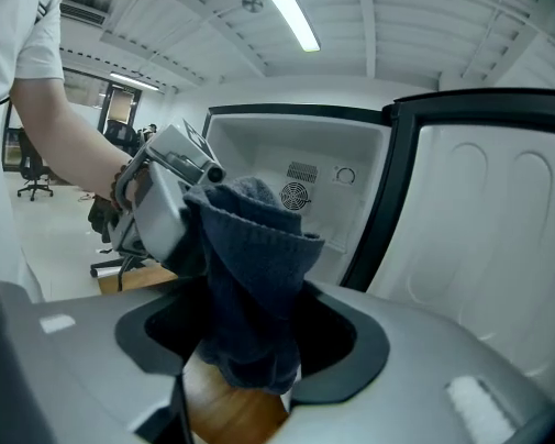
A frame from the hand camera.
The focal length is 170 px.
closest to lens, the point at (369, 113) or the point at (292, 95) = point at (369, 113)
d(the point at (319, 69), the point at (292, 95)) (mm) = 567
the point at (344, 213) distance to camera (mm) = 431
Distance (the point at (399, 188), the point at (230, 81)) (mm) = 3736
viewer distance to the point at (295, 200) (mm) = 478
lens-to-point at (319, 69) distance (mm) = 1857
3D dist the point at (369, 113) to the point at (344, 213) (mm) = 268
depth at the point at (230, 81) (mm) = 2499
